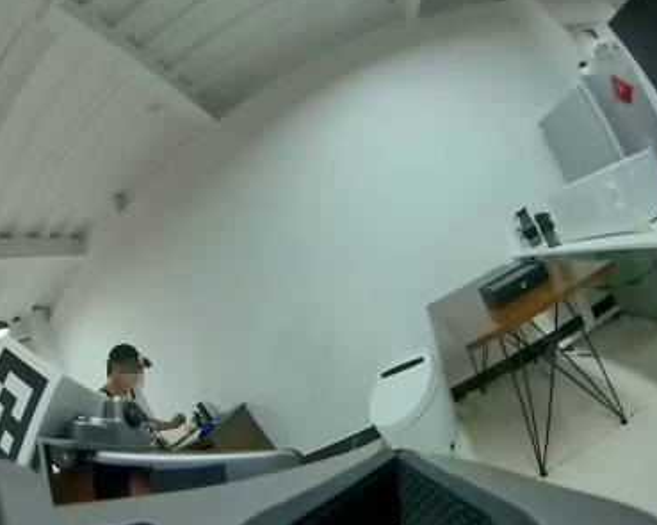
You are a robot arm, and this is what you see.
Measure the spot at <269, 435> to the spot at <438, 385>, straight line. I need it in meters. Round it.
Somewhere around 1.46 meters.
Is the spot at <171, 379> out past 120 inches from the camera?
No
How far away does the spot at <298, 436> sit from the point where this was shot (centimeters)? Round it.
I'd estimate 183 centimeters.
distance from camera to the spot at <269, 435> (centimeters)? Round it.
189 centimeters.
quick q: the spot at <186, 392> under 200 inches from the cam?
Yes
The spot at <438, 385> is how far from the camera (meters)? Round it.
Somewhere near 1.23 meters.
